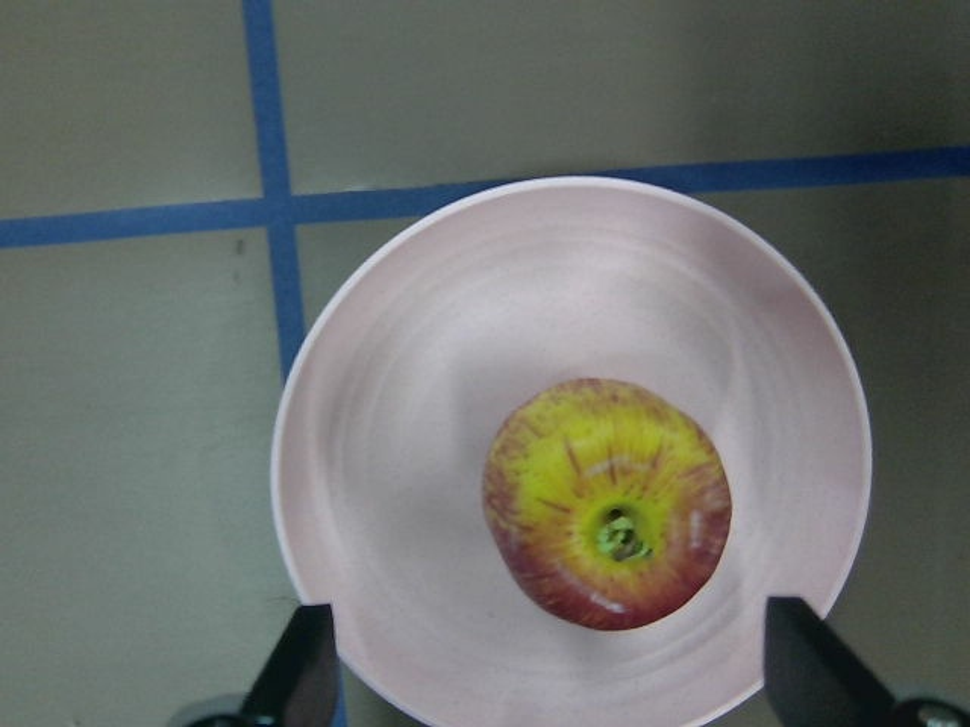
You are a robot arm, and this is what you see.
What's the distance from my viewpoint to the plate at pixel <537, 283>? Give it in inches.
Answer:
9.5 in
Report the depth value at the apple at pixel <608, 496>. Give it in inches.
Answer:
7.3 in
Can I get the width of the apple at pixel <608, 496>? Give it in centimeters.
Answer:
6.5 cm
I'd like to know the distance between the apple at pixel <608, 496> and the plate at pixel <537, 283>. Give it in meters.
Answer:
0.085 m
